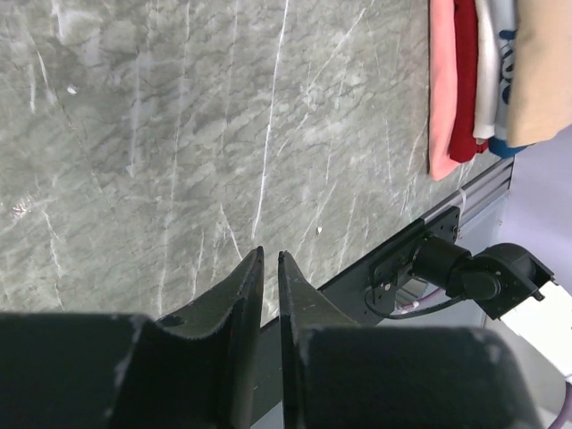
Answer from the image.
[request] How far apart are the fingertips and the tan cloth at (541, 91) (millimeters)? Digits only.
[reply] 324
